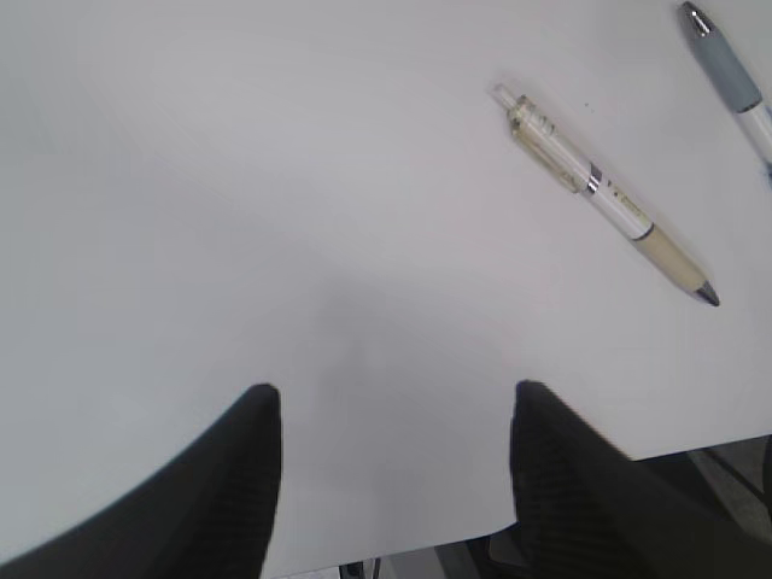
The distance from the fingertips to the beige-grip pen at (532, 127) is 18 centimetres.
The forward distance from the fingertips along the gripper's pointing direction to the blue pen at (712, 48) is 18 centimetres.
The end effector points straight at the blue pen at (712, 48) after shifting 14 centimetres right and 7 centimetres up.
